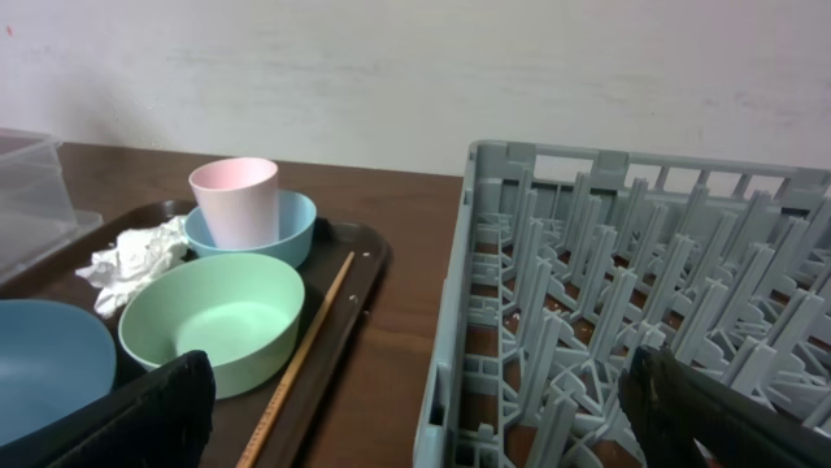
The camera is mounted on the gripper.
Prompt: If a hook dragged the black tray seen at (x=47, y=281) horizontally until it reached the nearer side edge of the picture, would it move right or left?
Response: left

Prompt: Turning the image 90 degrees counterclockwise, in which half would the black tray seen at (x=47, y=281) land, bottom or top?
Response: bottom

